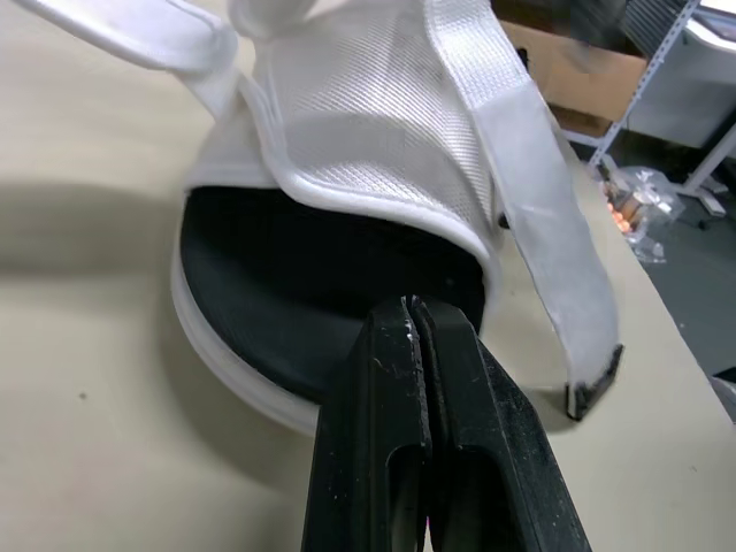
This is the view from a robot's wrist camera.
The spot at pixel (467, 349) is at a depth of 0.07m.
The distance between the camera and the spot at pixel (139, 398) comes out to 0.11m.
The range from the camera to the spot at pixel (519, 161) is 0.11m.
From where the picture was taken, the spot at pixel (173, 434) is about 0.11m away.
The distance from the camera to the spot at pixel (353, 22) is 0.11m.
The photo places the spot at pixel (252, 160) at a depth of 0.11m.
